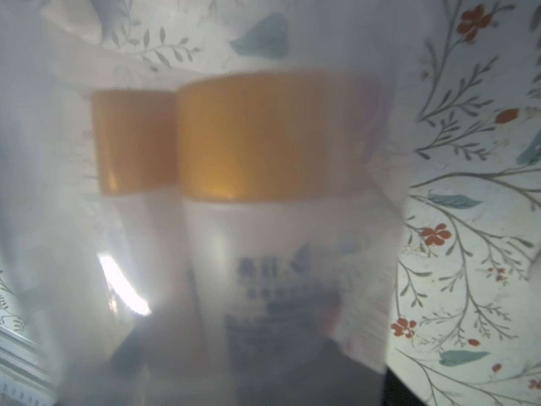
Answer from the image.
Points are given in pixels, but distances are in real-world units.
Question: Measure the straight-line distance from the spot at pixel column 403, row 338 to the spot at pixel column 420, row 370. Reply in plain English.
Answer: It comes to 4 cm.

Question: Along the viewing direction, how far away is the spot at pixel column 501, row 353? Reply in plain English.
Answer: Close to 19 cm.

Question: Compute the depth of the spot at pixel column 420, row 370 in camera coordinates. Reply in plain English.
Answer: 21 cm or so.

Question: dist the spot at pixel column 470, row 154 to the spot at pixel column 201, row 24? Reply in plain English.
Answer: Estimated: 16 cm.

Question: Which has the lower depth value, the spot at pixel column 201, row 24 or the spot at pixel column 469, row 320? Reply in plain English.
Answer: the spot at pixel column 201, row 24

Question: hey which is further back, the spot at pixel column 403, row 338 or the spot at pixel column 470, row 154
Reply in plain English.
Answer: I'd go with the spot at pixel column 403, row 338.

